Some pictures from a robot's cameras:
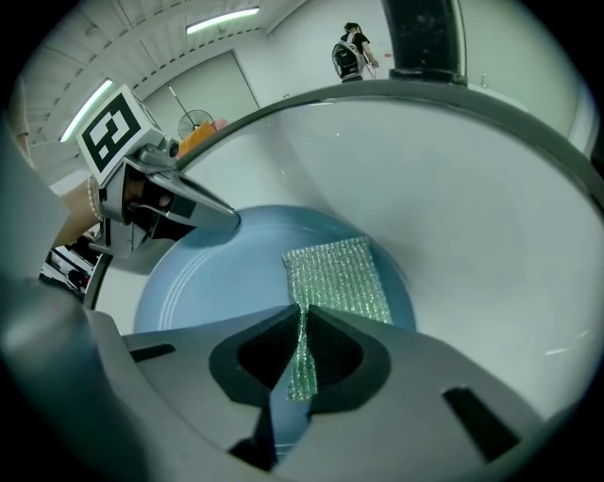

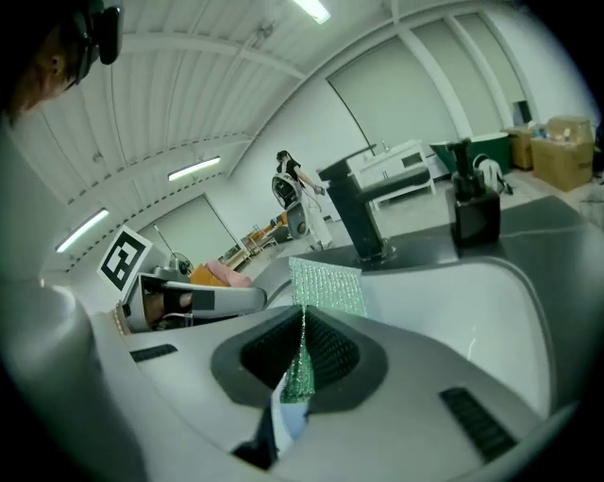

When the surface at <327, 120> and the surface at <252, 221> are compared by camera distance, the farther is the surface at <252, 221>.
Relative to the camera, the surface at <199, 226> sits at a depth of 361.4cm.
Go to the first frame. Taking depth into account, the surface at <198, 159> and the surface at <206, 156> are 1.3cm apart.
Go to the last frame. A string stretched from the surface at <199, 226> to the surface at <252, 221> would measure 167.3cm.
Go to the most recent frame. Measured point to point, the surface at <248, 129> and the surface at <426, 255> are 387.7cm apart.
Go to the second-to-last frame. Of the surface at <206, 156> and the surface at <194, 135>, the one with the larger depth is the surface at <194, 135>.
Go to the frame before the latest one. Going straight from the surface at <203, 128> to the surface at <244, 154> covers 135.2cm.
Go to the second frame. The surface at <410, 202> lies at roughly 173.3cm from the camera.
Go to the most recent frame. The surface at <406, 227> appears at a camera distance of 138.6cm.
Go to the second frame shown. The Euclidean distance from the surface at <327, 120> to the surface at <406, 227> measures 227.9cm.
